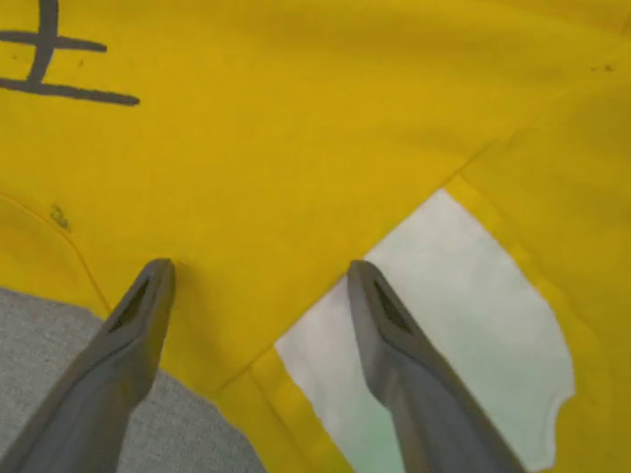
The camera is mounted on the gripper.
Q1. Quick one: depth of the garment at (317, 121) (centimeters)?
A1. 11.3 cm

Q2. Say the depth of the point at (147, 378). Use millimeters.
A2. 82 mm

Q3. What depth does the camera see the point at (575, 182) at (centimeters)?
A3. 11.3 cm

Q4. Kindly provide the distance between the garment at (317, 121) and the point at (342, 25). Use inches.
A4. 1.0 in

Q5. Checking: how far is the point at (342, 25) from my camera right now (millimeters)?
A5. 112 mm

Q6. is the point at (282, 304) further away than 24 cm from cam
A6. No

